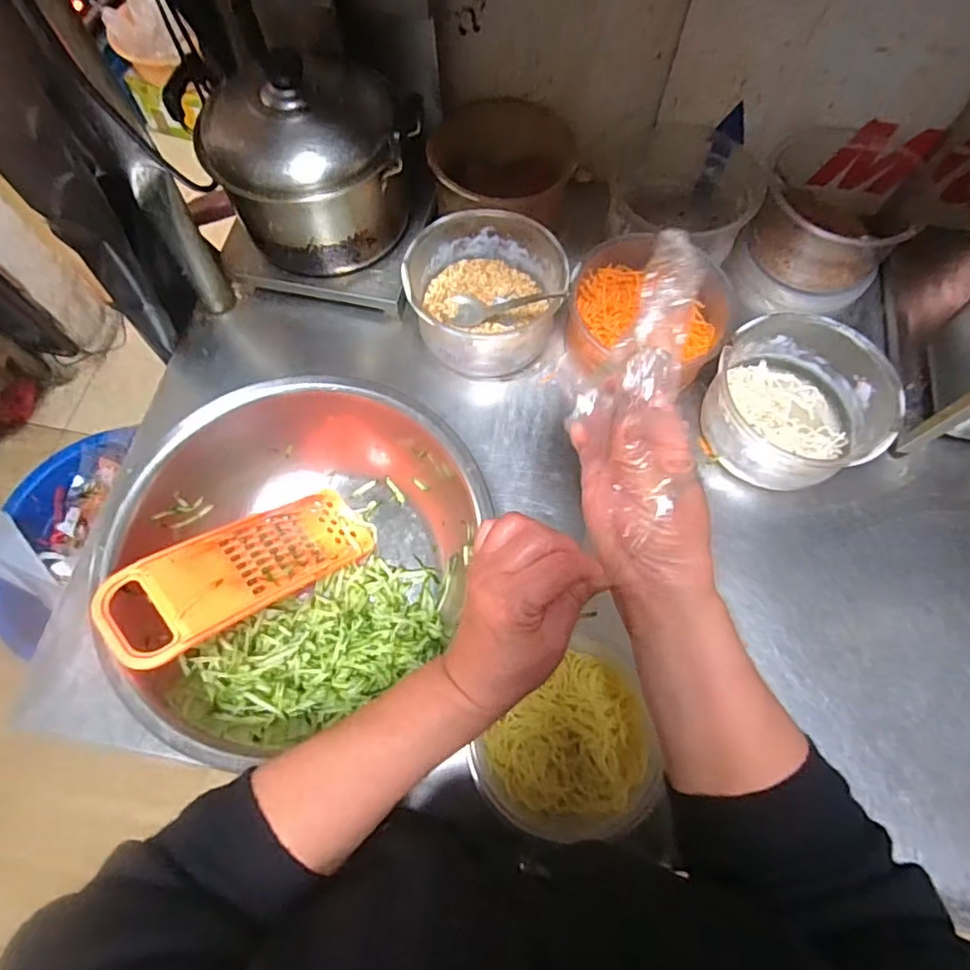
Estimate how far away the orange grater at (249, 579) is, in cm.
53.1
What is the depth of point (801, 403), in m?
0.572
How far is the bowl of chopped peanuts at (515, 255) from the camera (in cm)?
66.0
